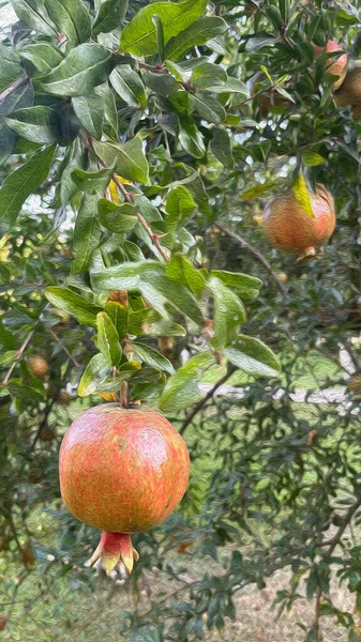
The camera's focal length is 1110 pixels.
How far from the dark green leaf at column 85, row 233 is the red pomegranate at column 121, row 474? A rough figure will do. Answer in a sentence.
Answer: The direct distance between the red pomegranate at column 121, row 474 and the dark green leaf at column 85, row 233 works out to 15 cm.
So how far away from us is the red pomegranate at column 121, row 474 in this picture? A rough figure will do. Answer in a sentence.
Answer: The depth of the red pomegranate at column 121, row 474 is 68 cm.
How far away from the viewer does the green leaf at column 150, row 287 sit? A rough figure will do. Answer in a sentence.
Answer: Seen from the camera, the green leaf at column 150, row 287 lies at a depth of 62 cm.
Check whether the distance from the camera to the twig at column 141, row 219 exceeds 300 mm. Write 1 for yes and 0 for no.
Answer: 1
